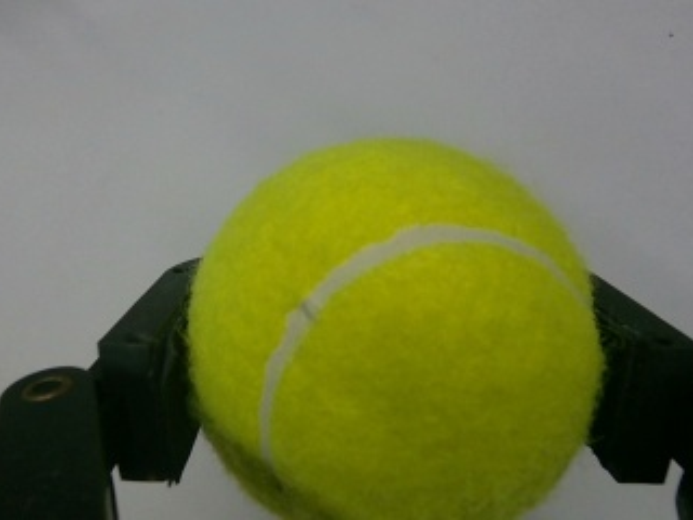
Query: Please report the distance between the lens and the spot at pixel (137, 193). Report lengths in cm. Just the number.
Result: 19.7
Query: Under 11cm from the camera, the spot at pixel (165, 167)? Reply YES or NO.
Result: NO
Query: Please report the distance between the lens and the spot at pixel (1, 59). Report lengths in cm. Just the number.
Result: 22.8
Query: Does the spot at pixel (137, 150) or the spot at pixel (540, 252) sit farther from the camera?
Result: spot at pixel (137, 150)
Query: Determine whether the spot at pixel (105, 63) is positioned at a distance of less than 40cm from the camera. Reply YES or NO.
Result: YES
Query: i need the depth for the spot at pixel (458, 131)
Report lengths in cm. Just the number.
Result: 20.0
Query: What's the as-the-crow-flies distance from the spot at pixel (165, 167) to the spot at pixel (105, 63)? Report lengths in cm. Just the number.
Result: 7.1
